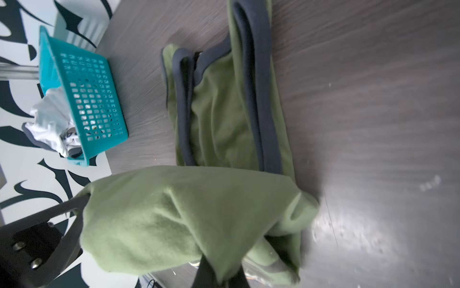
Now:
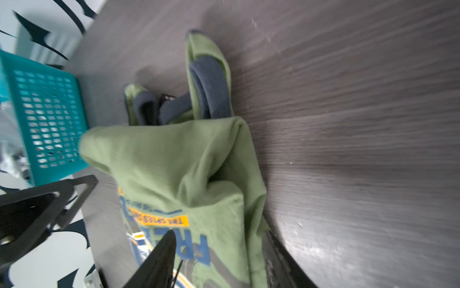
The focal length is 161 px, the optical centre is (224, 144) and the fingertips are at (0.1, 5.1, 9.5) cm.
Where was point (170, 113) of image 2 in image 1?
[210, 59]
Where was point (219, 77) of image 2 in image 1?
[261, 6]
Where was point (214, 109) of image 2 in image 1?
[258, 42]
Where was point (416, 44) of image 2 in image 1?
out of view
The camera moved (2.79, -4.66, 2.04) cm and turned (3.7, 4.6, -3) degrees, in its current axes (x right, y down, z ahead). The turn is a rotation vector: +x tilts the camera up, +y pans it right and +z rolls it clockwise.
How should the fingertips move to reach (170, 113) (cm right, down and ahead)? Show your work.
Match in image 1: (210, 59)
Lens distortion: small, but non-square pixels can throw off triangulation
Depth by eye ≈ 16.1 cm
Right of the camera ≈ -5.4 cm
Down from the camera ≈ -2.9 cm
From the fingertips = (right, down, depth) - fingertips = (-5.4, -2.9, 16.1) - (0.1, 5.1, 9.5) = (-5.5, -8.0, 6.6) cm
Between the fingers? no
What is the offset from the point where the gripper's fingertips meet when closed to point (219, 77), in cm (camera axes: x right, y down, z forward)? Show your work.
Match in image 1: (261, 6)
Lens distortion: small, but non-square pixels can throw off triangulation
Depth by eye ≈ 11.8 cm
Right of the camera ≈ -0.4 cm
Down from the camera ≈ -4.5 cm
From the fingertips = (right, down, depth) - fingertips = (-0.4, -4.5, 11.8) - (0.1, 5.1, 9.5) = (-0.5, -9.6, 2.3) cm
Between the fingers? no
